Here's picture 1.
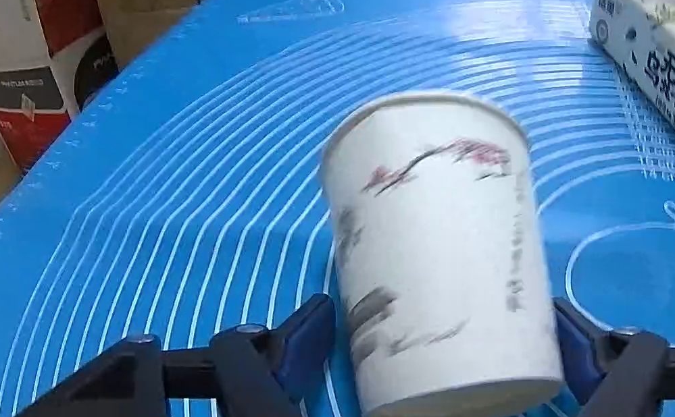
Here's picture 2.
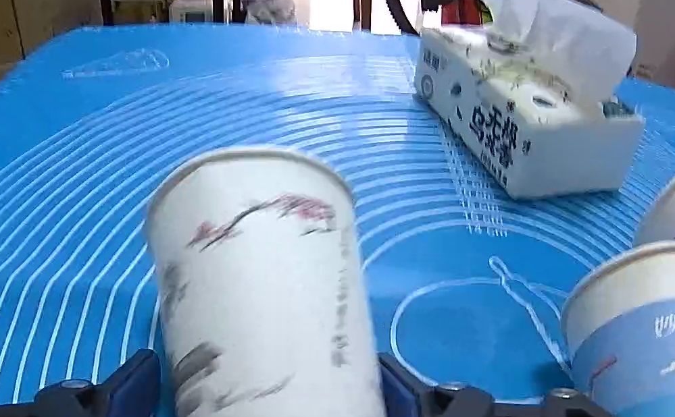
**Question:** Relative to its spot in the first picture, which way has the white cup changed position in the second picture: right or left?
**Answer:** left

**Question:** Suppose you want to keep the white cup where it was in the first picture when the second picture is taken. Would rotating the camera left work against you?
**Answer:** no

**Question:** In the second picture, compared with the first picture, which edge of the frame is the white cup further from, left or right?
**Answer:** right

